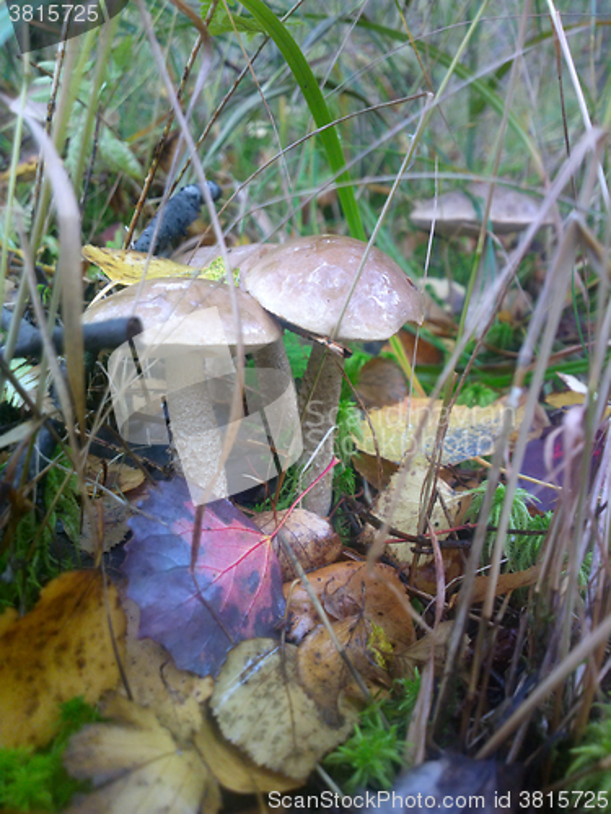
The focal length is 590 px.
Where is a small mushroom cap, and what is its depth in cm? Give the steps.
Pixel: (188, 313)
Edge pixels: (88, 308), (277, 326)
Size in the image = sqrt((277 - 88)**2 + (326 - 308)**2) = 190 px
Real size ~ 5.5 cm
Depth = focal length * real size / size in the image = 590 * 5.5 / 190 = 17.1 cm
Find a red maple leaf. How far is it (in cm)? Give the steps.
Pixel: (202, 586)
Edge pixels: (155, 487), (233, 645)
Size in the image = sqrt((233 - 155)**2 + (645 - 487)**2) = 176 px
Real size ~ 4.6 cm
Depth = focal length * real size / size in the image = 590 * 4.6 / 176 = 15.4 cm
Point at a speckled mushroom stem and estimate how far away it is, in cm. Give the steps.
Pixel: (320, 424)
Edge pixels: (316, 513), (323, 345)
Size in the image = sqrt((323 - 316)**2 + (513 - 345)**2) = 168 px
Real size ~ 6.7 cm
Depth = focal length * real size / size in the image = 590 * 6.7 / 168 = 23.5 cm
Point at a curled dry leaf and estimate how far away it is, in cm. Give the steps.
Pixel: (274, 710)
Edge pixels: (228, 655), (316, 762)
Size in the image = sqrt((316 - 228)**2 + (762 - 655)**2) = 139 px
Real size ~ 3.3 cm
Depth = focal length * real size / size in the image = 590 * 3.3 / 139 = 14.0 cm
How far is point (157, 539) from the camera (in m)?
0.156
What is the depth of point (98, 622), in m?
0.147
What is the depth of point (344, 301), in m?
0.189
